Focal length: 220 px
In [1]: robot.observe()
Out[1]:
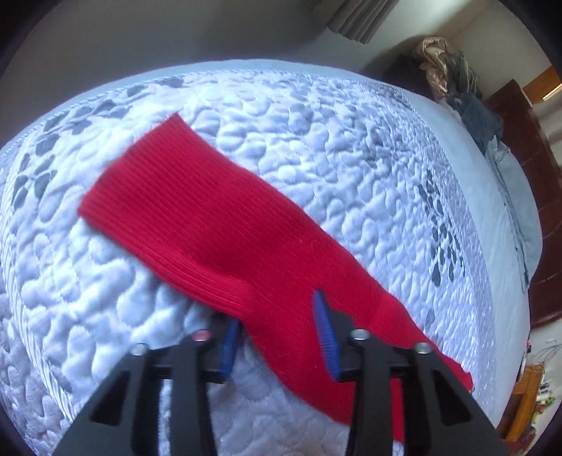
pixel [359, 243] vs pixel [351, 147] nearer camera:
Pixel [359, 243].
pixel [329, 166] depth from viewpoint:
17.4 cm.
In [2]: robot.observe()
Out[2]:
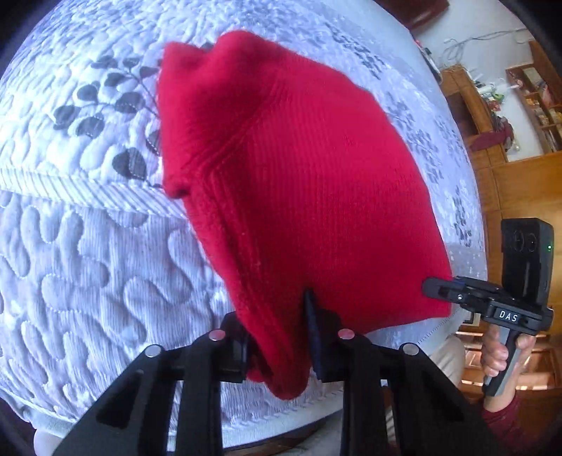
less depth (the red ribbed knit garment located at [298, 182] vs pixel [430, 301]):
The red ribbed knit garment located at [298, 182].
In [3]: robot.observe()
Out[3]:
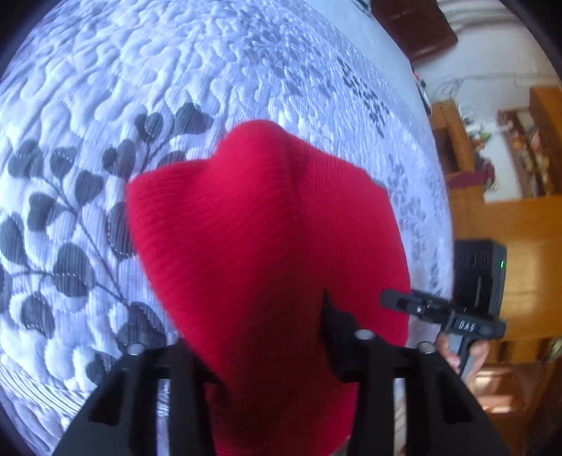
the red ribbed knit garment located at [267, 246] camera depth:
8.7 cm.
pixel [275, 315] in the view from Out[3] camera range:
8.2 cm.
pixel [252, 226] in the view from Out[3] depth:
8.8 cm.
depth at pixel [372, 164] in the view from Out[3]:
29.3 cm.
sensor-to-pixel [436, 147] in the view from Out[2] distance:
38.6 cm.
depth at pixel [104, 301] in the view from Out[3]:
6.9 cm.
